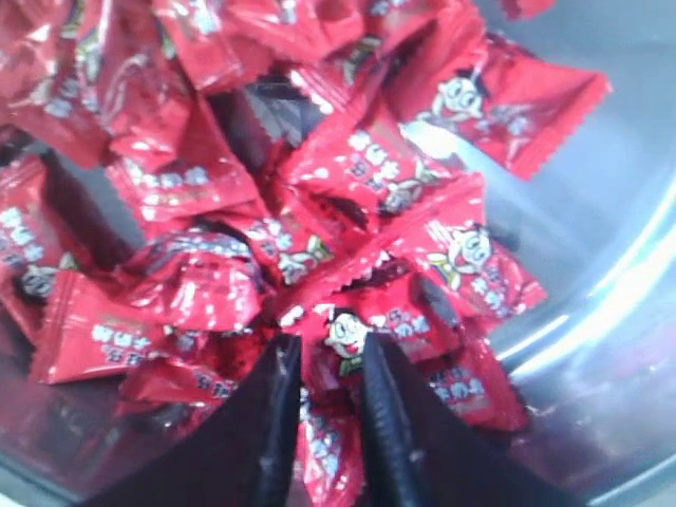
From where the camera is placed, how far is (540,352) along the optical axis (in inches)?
5.74

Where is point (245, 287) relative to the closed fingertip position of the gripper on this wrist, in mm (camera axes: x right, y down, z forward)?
(-21, -19, 3)

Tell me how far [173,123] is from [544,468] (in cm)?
11.9

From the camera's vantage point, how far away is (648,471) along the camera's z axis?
11.6 centimetres

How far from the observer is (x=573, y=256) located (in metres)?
0.139

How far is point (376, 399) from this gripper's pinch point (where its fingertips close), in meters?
0.024

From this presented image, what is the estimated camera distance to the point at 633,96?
4.96 inches

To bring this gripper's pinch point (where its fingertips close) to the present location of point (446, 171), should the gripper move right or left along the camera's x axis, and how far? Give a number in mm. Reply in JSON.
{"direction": "right", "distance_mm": 27}

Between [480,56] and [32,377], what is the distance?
0.131 metres

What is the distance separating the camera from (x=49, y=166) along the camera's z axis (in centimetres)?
13.2

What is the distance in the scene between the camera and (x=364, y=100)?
114mm

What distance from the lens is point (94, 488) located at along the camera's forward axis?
0.414 feet

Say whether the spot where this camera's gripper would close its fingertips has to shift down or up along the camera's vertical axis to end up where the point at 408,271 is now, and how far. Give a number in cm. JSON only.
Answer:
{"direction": "up", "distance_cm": 2.2}

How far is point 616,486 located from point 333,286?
3.08 inches

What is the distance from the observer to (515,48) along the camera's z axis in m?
0.116

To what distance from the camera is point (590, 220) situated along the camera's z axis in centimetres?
13.6

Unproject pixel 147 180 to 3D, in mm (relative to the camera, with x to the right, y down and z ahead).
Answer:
(-41, -11, 114)

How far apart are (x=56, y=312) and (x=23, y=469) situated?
36 mm

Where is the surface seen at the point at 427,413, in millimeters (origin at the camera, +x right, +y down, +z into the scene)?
(14, 29, 83)

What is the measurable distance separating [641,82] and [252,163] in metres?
0.094

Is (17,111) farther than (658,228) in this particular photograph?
No

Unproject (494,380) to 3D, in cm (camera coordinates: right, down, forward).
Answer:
(4.2, 4.0, 13.9)

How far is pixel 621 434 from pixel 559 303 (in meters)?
0.035

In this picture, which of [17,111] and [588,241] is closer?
[17,111]
